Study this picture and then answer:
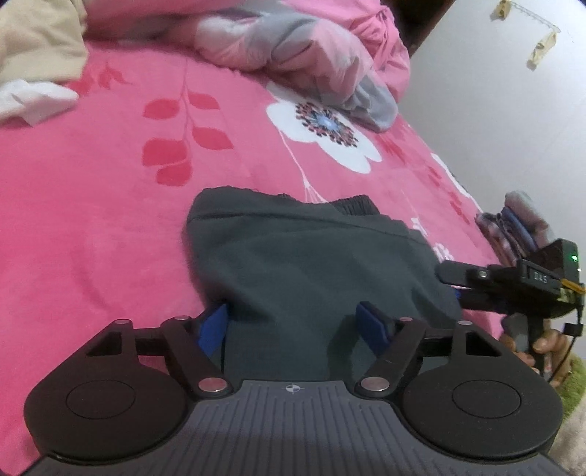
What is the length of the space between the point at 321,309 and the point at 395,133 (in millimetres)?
660

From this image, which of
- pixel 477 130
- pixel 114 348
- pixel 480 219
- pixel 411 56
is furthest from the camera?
pixel 411 56

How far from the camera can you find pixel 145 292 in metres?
0.139

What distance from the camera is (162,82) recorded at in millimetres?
298

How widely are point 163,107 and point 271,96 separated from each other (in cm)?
20.3

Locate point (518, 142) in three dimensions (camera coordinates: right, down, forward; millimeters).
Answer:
(1240, -544, 1069)

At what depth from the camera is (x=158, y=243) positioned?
164 millimetres

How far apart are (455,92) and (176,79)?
1.771 metres

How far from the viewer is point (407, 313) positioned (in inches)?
7.15

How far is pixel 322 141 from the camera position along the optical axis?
0.390m

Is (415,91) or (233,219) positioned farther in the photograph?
(415,91)

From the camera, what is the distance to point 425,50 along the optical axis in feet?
4.968

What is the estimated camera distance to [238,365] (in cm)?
12.6

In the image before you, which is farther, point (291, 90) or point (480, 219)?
point (480, 219)

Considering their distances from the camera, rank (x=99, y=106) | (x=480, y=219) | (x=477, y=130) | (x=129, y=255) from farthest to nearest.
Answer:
(x=477, y=130)
(x=480, y=219)
(x=99, y=106)
(x=129, y=255)

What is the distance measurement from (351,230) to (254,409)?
0.157 meters

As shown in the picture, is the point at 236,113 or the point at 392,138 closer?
the point at 236,113

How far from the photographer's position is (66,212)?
137 millimetres

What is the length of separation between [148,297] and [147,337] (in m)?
0.066

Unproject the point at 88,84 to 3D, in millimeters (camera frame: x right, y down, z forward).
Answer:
(-260, -197, 228)

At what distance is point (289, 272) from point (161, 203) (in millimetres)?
110

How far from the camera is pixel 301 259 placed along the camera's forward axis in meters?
0.167

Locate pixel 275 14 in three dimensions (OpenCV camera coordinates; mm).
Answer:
(-35, -411, 370)
